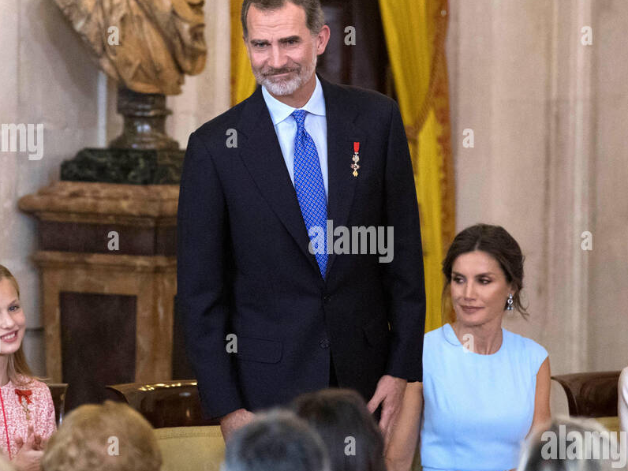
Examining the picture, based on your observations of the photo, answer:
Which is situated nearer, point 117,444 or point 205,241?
point 117,444

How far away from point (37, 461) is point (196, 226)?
89 cm

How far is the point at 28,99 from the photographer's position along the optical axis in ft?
39.1

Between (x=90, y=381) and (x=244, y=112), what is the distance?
5.02 meters

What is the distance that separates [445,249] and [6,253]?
8.40ft

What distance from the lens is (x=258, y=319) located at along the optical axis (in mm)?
6649

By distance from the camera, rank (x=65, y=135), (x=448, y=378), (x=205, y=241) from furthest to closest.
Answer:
(x=65, y=135), (x=448, y=378), (x=205, y=241)

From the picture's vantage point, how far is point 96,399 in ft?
38.2

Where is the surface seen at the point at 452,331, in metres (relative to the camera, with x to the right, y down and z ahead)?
(0.41, 0.29, 8.08)

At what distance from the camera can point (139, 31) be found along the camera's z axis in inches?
449

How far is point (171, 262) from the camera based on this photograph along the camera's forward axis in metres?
11.2

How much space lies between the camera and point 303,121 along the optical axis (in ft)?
22.0

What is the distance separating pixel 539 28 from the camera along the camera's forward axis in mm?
13137

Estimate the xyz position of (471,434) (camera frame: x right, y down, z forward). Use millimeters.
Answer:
(452, 571, 7740)

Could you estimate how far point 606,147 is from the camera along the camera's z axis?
42.5ft

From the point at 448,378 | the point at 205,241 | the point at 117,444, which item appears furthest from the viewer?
the point at 448,378

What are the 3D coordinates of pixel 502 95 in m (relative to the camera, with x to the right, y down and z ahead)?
(0.92, -0.68, 13.21)

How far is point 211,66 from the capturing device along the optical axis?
43.6ft

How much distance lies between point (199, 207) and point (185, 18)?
508 cm

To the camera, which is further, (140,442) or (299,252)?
(299,252)

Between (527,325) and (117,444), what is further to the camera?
(527,325)

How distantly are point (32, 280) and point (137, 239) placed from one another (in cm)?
83

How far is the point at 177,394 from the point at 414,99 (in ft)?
18.7
